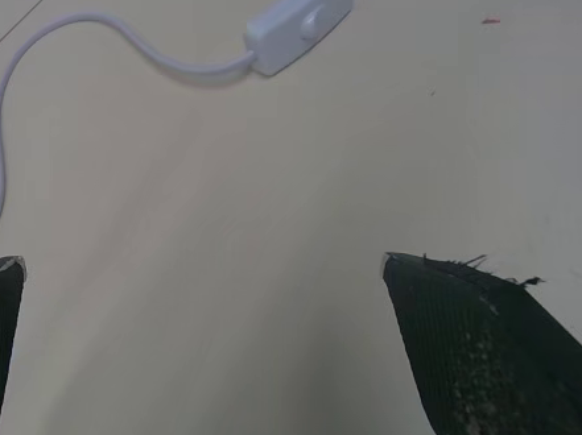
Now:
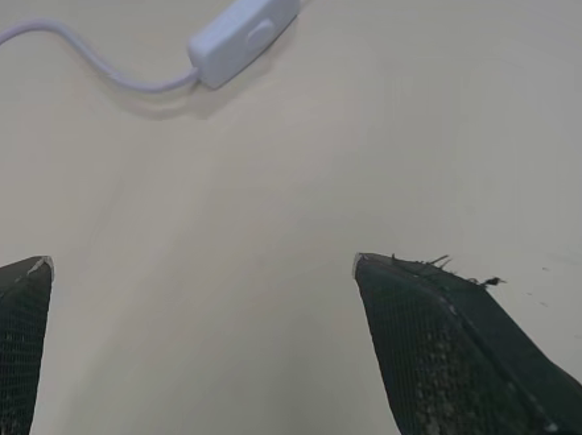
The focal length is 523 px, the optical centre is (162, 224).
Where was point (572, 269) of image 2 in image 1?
out of view
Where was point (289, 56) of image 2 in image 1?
[346, 46]
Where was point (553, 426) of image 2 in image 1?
on the gripper
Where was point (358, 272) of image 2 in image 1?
on the gripper
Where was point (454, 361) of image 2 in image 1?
on the gripper
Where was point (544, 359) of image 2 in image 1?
on the gripper
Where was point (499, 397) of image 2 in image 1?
on the gripper
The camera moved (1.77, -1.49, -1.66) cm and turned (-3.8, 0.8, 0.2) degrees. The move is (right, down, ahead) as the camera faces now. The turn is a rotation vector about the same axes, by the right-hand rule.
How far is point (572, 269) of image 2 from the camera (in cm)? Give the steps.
In image 1: out of view, so can't triangulate
Depth by eye ≈ 16.4 cm
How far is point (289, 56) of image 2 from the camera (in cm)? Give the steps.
In image 1: (346, 46)
Lens distortion: small
Corrected for the turn = (346, 46) rotated by (3.8, -0.8, -0.2) degrees = (342, 7)
Shift in x = 342 - 289 = 53 px
Pixels from centre = 342 - 162 = 180 px
Depth = (focal length × move right - pixels from centre × move ahead) / shift = (523 × 1.77 - 180 × (-1.66)) / 53 = (925.71 - (-298.8)) / 53 = 1224.51 / 53 = 23.1 cm
